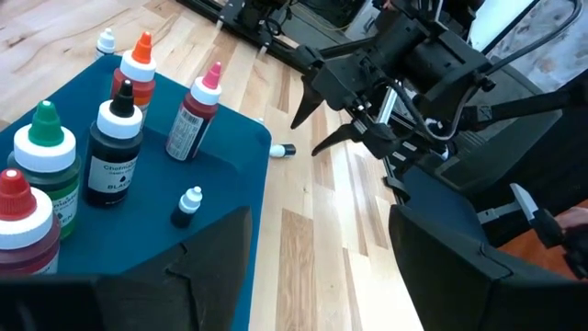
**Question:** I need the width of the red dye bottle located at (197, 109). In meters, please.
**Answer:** Around 0.03 m.

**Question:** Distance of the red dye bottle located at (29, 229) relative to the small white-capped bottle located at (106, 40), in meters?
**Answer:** Around 0.30 m.

